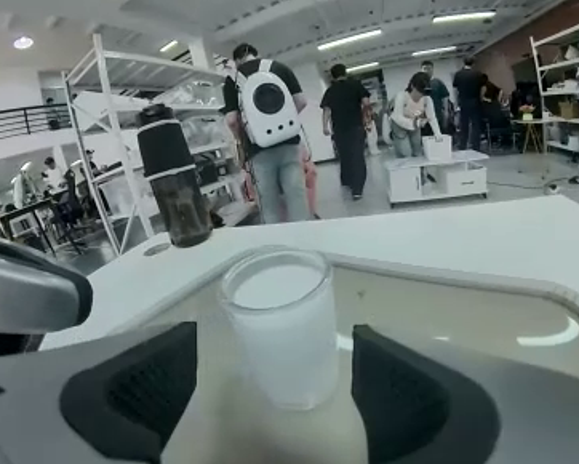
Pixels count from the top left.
1. In this photo, does the spot at pixel (291, 180) lie less than 2 m from the point the shot was taken from? Write 1 for yes and 0 for no.
1
2. From the camera, how far is the spot at pixel (331, 194)? Tell me briefly.
That's 3.39 m.
3. I need to know: is the spot at pixel (491, 215) nearer the camera than the spot at pixel (275, 32) is? Write 1 for yes and 0 for no.
1
4. The spot at pixel (285, 191) — depth? Tell me briefly.
1.62 m.
5. Tell me the distance from the viewpoint to the spot at pixel (341, 245). Tell me briefly.
Looks like 0.31 m.
6. Depth reading at the spot at pixel (221, 279)? Tell me briefly.
0.29 m or so.
